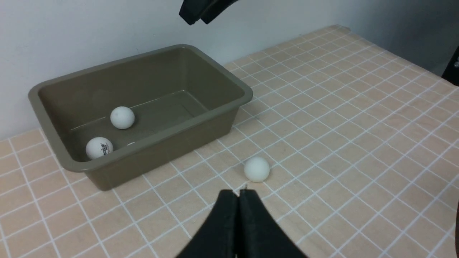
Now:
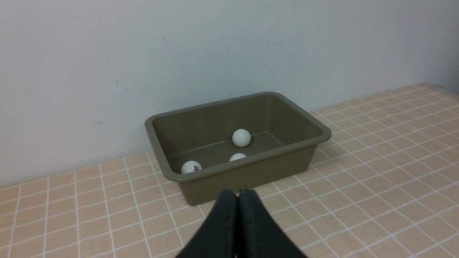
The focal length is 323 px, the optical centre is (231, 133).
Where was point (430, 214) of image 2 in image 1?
[346, 165]
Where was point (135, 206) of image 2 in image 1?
[33, 201]
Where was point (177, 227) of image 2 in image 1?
[90, 219]
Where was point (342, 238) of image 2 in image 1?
[270, 204]
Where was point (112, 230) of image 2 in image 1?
[6, 237]
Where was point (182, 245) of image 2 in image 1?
[98, 241]
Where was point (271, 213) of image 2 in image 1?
[197, 186]
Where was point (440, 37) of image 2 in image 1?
out of view
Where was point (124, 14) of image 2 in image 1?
out of view
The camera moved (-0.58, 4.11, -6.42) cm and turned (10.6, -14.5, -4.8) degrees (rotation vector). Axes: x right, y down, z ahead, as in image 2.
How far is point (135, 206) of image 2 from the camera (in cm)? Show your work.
In image 1: (33, 201)
Lens distortion: small
With the camera's turn undone = (33, 201) rotated by (-10.6, 14.5, 4.8) degrees = (119, 242)
Shift in y = 242 − 206 = 36 px
Pixels from centre = 242 − 133 = 109 px
Depth = (focal length × move down − pixels from centre × move ahead) / shift = (323 × 4.11 − 109 × (-6.42)) / 36 = (1327.53 − (-699.78)) / 36 = 2027.31 / 36 = 56.3 cm
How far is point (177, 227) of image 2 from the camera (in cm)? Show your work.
In image 1: (90, 219)
Lens distortion: small
With the camera's turn undone = (90, 219) rotated by (-10.6, 14.5, 4.8) degrees = (165, 269)
Shift in y = 269 − 227 = 42 px
Pixels from centre = 269 − 133 = 136 px
Depth = (focal length × move down − pixels from centre × move ahead) / shift = (323 × 4.11 − 136 × (-6.42)) / 42 = (1327.53 − (-873.12)) / 42 = 2200.65 / 42 = 52.4 cm
